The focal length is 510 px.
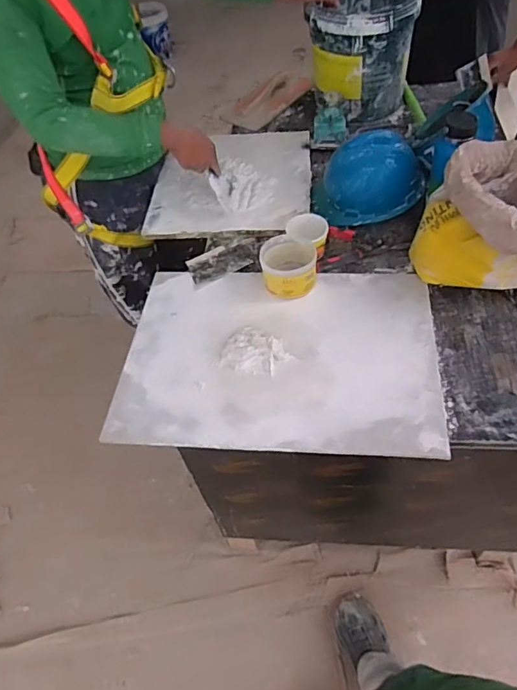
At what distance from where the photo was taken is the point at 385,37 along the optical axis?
124.9cm

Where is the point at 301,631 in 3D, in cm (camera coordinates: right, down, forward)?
(11.5, 73.9, 139.6)

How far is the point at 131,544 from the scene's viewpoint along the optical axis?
1.632 meters

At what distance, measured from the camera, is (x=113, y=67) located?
1.092 meters

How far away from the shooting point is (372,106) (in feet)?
4.602

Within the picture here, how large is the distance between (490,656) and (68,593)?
1171 millimetres

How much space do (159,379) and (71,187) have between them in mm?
579

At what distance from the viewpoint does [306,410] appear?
3.030ft

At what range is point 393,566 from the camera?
1473 mm

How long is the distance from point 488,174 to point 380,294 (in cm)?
34.6

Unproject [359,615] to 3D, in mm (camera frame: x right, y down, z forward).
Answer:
(261, 685, 1360)

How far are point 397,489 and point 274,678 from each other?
675 millimetres

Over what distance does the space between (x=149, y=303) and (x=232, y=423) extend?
358 millimetres

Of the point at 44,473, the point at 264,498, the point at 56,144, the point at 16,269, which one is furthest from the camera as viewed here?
the point at 16,269

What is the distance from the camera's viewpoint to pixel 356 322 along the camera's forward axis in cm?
101.8

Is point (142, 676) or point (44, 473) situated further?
point (44, 473)

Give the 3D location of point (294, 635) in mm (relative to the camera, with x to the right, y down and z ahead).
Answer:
(96, 746, 1392)

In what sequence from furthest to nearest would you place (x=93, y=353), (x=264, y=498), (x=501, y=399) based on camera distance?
(x=93, y=353) > (x=264, y=498) > (x=501, y=399)

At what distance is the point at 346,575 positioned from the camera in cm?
148.1

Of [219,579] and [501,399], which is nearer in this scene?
[501,399]

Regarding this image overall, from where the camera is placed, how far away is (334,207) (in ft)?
3.931

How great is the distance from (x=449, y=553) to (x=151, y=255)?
1.209m

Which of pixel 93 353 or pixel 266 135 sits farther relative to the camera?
pixel 93 353
